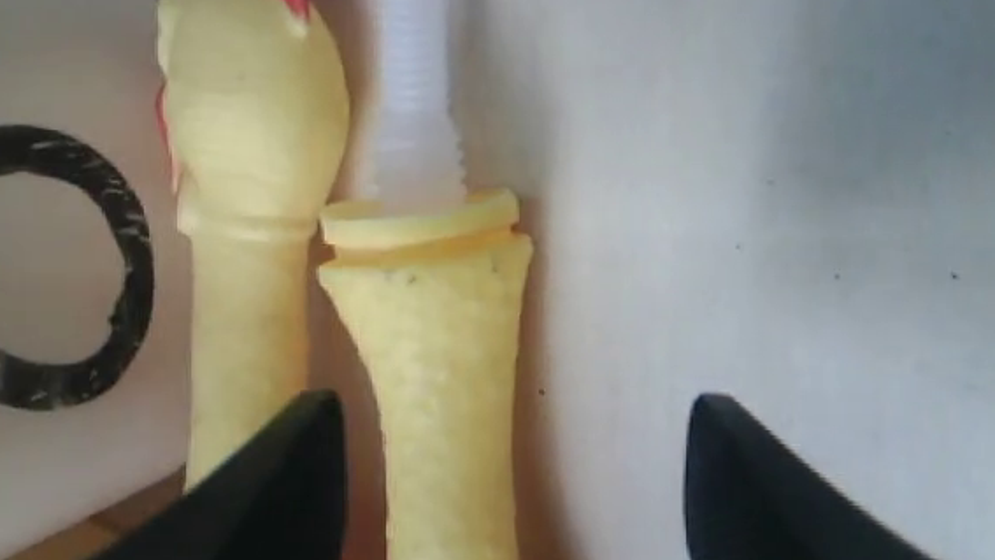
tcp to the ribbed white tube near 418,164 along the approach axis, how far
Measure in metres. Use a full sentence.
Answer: To be level with the ribbed white tube near 418,164, the gripper must still advance 0.057 m.
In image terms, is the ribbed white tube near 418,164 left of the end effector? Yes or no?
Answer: Yes.
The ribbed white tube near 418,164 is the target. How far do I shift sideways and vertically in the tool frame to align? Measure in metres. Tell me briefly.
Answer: You'd move 0.019 m to the left and 0.025 m up.
